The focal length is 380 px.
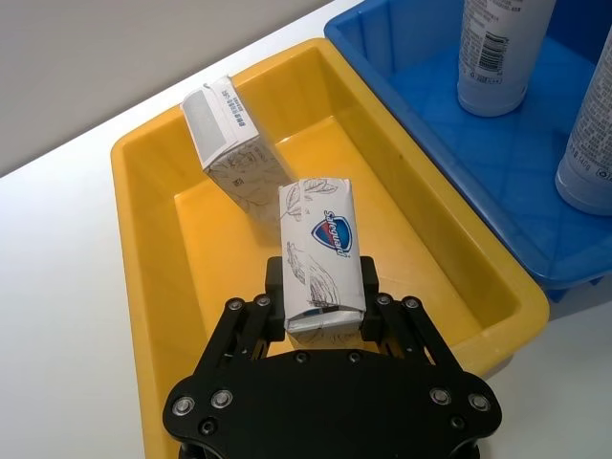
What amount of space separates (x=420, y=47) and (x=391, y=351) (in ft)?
0.91

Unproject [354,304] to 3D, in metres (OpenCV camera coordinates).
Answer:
(0.018, 0.028, 0.142)

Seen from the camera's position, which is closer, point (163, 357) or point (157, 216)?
point (163, 357)

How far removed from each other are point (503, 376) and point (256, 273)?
163 millimetres

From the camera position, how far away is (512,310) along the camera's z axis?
0.16 meters

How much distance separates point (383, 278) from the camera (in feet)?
0.79

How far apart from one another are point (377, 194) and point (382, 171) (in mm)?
20

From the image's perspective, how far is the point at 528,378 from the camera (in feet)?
0.65

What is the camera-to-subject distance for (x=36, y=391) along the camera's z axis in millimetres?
265

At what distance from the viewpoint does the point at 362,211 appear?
0.894 feet

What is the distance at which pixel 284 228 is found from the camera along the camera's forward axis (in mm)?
158

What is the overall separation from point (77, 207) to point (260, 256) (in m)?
0.20

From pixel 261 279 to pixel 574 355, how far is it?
0.618 ft

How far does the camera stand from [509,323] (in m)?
0.15

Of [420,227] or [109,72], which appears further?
[109,72]

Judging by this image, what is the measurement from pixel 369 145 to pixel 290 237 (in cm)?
13.7

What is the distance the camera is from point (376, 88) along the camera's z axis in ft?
0.79

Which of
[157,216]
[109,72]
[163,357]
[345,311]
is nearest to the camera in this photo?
[345,311]

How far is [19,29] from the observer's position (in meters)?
0.32

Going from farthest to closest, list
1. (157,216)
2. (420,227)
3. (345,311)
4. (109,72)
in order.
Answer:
(109,72) > (157,216) > (420,227) > (345,311)

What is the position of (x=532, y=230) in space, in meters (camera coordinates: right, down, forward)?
(0.144, 0.001, 0.237)

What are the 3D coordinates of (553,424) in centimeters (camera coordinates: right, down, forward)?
(12.3, 9.7, 18.5)

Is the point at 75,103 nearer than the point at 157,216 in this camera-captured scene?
No
